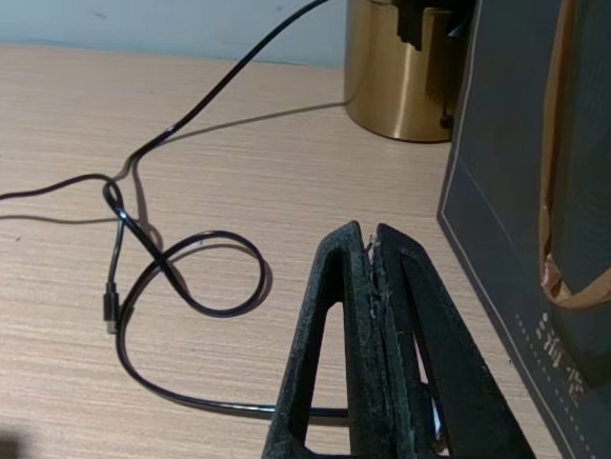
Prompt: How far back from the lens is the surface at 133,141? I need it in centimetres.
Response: The surface at 133,141 sits about 53.7 cm away.

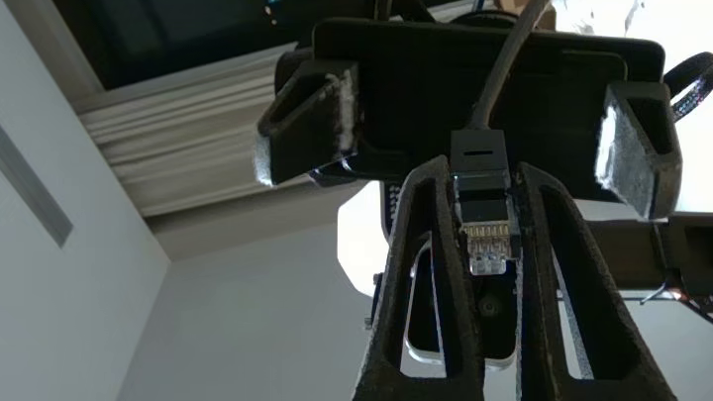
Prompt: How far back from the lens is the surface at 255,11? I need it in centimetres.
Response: The surface at 255,11 sits about 268.1 cm away.

